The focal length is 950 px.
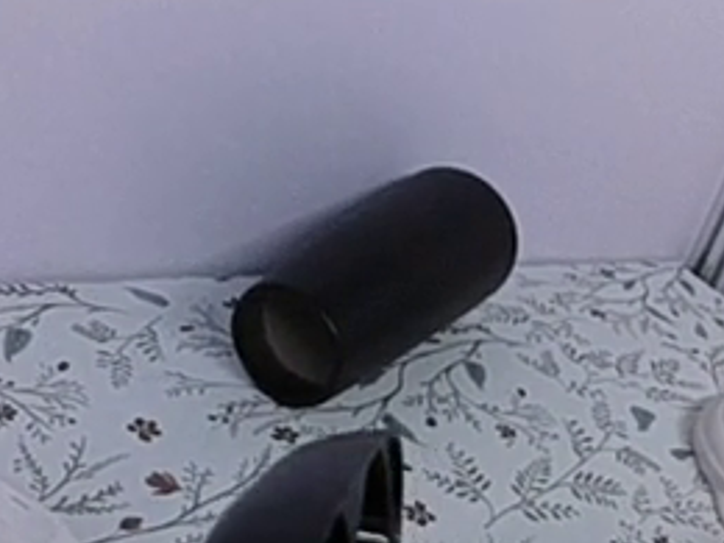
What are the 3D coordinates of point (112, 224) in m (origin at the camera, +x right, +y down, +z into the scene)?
(-0.151, -0.030, 0.562)

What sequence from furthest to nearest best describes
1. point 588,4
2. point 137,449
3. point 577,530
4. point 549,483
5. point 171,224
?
point 588,4, point 171,224, point 549,483, point 577,530, point 137,449

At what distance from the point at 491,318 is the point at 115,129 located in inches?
11.61

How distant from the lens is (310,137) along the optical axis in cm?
60.8

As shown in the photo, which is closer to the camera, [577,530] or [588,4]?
[577,530]

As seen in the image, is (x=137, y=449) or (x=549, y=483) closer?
(x=137, y=449)

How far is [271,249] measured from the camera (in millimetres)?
636

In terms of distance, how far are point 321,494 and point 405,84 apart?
55.9 centimetres

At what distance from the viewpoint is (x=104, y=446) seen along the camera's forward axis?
43.8cm

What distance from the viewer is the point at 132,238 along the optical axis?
573 mm

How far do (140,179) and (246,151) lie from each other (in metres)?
0.070

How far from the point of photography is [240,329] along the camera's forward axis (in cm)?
50.9

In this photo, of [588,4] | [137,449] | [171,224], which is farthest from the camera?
[588,4]

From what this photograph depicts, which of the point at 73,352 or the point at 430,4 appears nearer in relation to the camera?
the point at 73,352

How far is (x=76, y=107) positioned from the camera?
1.681ft

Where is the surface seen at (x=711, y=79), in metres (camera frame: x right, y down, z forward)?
(0.305, -0.174, 0.791)

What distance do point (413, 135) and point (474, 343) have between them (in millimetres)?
149

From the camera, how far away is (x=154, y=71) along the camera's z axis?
52.7 centimetres

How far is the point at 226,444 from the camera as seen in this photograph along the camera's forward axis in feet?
1.535

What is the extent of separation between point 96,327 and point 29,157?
0.337ft

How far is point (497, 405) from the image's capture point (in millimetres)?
570

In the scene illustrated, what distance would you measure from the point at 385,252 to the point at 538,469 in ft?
0.493

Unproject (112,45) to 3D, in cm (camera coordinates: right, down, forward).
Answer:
(-13.9, -12.5, 50.6)
